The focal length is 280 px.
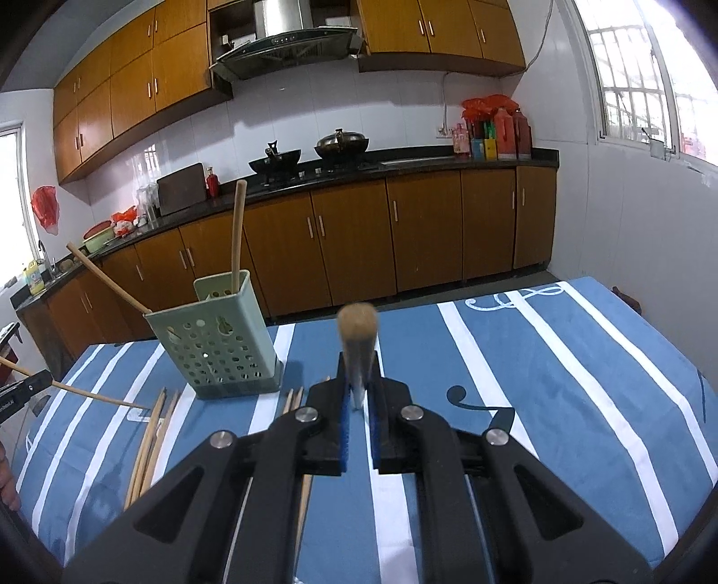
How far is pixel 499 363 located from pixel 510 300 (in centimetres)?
16.2

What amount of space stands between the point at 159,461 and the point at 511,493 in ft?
1.172

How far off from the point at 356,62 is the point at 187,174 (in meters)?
1.415

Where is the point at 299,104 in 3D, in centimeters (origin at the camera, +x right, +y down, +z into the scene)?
(-39.3, -125.6, 149.9)

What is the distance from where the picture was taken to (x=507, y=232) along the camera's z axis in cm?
147.8

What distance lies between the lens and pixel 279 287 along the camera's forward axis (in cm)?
149.9

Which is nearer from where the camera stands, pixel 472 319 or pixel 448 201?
pixel 472 319

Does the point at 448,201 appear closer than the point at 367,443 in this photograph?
No

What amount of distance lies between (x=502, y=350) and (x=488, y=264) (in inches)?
55.66

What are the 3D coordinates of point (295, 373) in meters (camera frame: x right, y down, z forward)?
(-0.081, 0.105, 0.343)

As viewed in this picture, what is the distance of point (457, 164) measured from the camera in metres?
1.281

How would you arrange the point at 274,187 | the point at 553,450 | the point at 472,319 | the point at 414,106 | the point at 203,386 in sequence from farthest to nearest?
the point at 414,106 > the point at 274,187 > the point at 472,319 > the point at 203,386 > the point at 553,450

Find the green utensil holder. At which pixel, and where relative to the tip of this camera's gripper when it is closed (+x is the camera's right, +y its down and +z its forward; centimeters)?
(216, 342), offset (-15.7, 1.7, 14.2)

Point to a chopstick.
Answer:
(357,333)

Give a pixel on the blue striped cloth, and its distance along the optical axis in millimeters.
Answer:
(516,360), 303 millimeters

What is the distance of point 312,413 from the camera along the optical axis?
0.073m

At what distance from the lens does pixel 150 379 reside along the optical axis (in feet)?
1.139

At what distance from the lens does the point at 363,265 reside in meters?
1.488

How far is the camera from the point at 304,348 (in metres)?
0.388

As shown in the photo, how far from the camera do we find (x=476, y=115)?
4.898 feet
